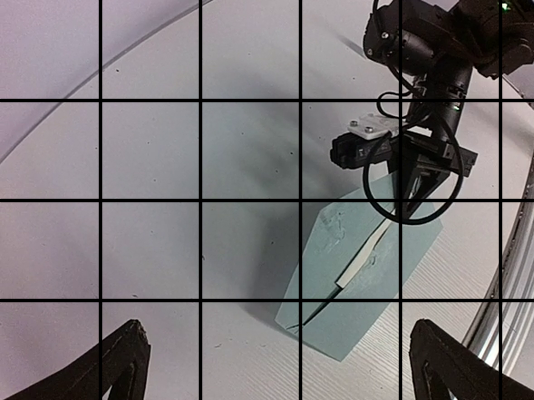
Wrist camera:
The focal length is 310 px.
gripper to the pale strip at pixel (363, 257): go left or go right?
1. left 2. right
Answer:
2
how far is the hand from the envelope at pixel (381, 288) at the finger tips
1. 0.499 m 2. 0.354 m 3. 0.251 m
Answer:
3
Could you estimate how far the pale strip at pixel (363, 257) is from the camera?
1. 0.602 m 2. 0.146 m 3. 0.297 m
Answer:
3
